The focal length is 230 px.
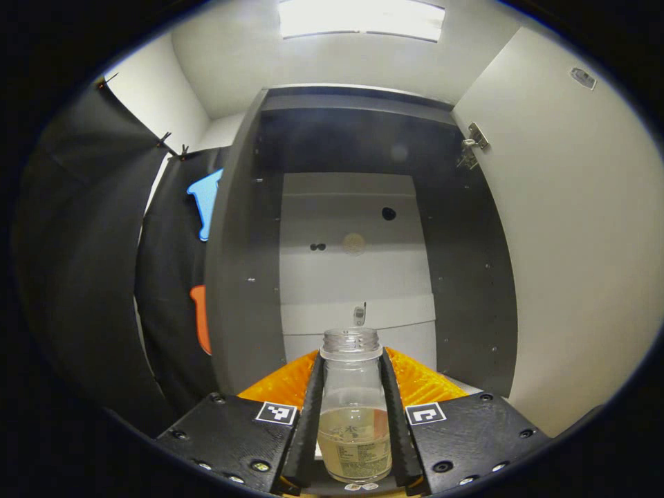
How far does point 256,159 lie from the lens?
0.262 m

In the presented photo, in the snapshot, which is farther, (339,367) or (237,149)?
(237,149)

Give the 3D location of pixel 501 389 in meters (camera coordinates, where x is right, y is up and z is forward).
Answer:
(0.238, -0.239, 0.187)

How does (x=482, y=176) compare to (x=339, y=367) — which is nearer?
(x=339, y=367)

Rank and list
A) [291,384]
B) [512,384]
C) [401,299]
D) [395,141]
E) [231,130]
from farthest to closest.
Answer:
1. [231,130]
2. [401,299]
3. [395,141]
4. [512,384]
5. [291,384]

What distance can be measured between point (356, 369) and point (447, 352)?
0.378m

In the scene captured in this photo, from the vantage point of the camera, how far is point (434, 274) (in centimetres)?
42.4

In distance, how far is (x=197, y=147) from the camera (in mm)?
1216

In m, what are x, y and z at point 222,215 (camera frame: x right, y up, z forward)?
(-0.101, 0.034, 0.184)

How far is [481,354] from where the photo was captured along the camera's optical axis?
0.840 ft

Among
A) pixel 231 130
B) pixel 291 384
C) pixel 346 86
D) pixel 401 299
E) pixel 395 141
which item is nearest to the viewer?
pixel 291 384

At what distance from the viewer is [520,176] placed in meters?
0.175

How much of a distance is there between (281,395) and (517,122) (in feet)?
1.183

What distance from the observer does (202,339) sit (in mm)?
537

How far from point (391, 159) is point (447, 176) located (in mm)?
128

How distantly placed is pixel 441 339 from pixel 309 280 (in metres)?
0.311

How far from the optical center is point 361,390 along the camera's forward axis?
0.304ft

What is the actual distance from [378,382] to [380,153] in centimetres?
42.8

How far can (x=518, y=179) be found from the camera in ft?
0.590

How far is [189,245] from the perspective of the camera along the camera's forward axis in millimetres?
637

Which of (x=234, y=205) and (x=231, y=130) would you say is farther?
(x=231, y=130)

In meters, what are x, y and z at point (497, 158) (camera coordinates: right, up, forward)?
(0.211, 0.137, 0.206)

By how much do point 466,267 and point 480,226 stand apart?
0.084m
